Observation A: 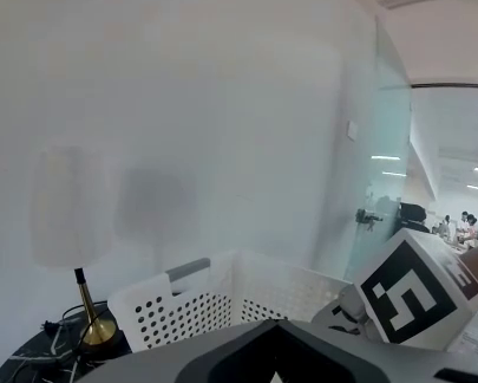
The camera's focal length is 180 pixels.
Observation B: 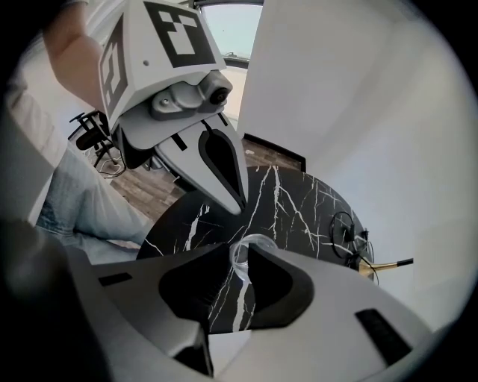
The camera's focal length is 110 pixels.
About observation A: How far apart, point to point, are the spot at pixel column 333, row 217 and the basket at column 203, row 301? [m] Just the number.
0.853

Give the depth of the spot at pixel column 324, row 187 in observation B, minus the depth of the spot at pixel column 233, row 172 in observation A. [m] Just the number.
-0.255

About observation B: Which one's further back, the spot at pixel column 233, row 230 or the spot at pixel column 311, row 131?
spot at pixel column 311, row 131

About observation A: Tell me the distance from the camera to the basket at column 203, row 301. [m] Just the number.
0.273

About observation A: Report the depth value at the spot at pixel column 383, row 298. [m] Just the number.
0.085

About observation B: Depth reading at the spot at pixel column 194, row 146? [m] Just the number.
0.099

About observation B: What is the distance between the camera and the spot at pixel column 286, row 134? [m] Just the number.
1.293

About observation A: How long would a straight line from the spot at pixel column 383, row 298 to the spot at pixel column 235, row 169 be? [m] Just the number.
0.557

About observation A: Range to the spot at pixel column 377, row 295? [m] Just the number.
0.089

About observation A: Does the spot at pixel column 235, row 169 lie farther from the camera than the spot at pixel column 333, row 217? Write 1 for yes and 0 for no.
0

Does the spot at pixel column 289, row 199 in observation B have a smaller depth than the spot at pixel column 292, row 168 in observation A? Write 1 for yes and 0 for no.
1

